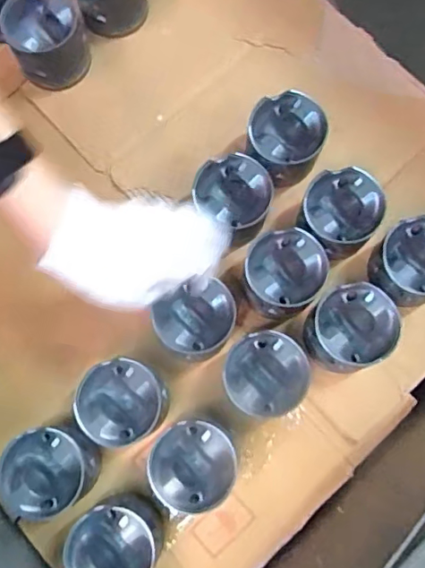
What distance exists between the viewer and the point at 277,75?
0.687 meters

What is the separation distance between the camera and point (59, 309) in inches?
25.34

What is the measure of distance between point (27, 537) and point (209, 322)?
0.313 metres

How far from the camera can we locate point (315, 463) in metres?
0.582

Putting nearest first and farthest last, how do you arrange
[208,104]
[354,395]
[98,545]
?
[98,545]
[354,395]
[208,104]

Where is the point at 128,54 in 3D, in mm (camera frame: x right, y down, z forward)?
(-109, -297, 689)

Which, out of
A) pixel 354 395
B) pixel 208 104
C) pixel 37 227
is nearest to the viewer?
pixel 37 227

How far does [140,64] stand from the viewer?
689mm

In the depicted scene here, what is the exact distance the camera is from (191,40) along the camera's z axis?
0.693 m

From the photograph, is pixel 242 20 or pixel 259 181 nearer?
pixel 259 181

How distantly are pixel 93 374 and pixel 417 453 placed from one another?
354 mm

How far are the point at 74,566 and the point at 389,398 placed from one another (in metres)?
0.374

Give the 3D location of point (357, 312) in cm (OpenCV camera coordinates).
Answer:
(15.5, 3.0, 57.1)

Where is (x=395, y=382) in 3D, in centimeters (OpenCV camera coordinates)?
(20.4, 11.1, 59.4)

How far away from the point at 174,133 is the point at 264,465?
421 mm

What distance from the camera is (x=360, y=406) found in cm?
59.3

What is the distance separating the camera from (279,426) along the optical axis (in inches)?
23.46

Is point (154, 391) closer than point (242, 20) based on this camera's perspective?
Yes

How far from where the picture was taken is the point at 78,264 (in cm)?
43.0

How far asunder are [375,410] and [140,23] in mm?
550

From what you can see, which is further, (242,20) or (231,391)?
(242,20)

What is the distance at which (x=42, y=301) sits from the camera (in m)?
0.644

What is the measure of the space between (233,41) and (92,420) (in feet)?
1.637
